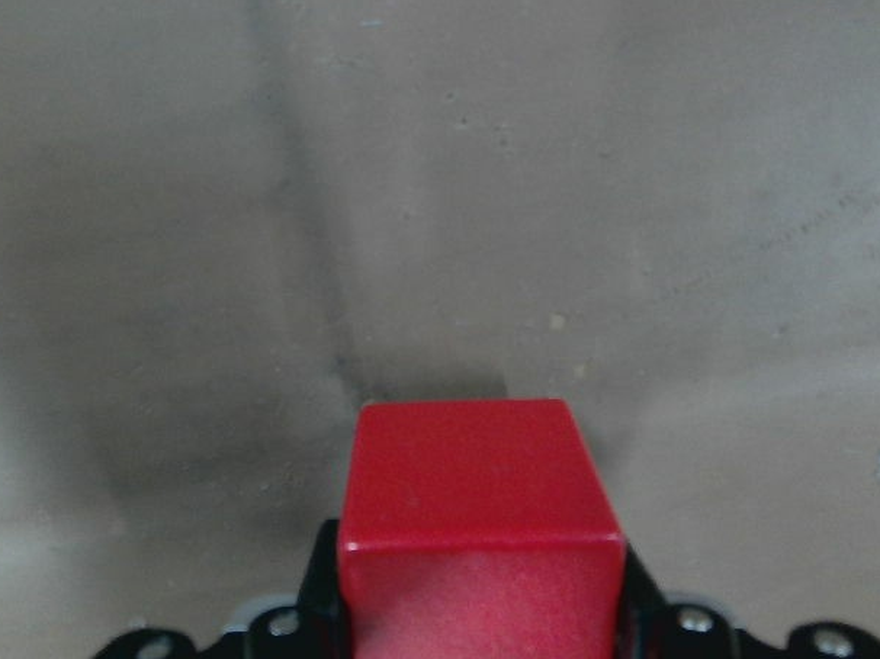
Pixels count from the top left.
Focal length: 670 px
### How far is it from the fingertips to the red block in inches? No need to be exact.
2 in.

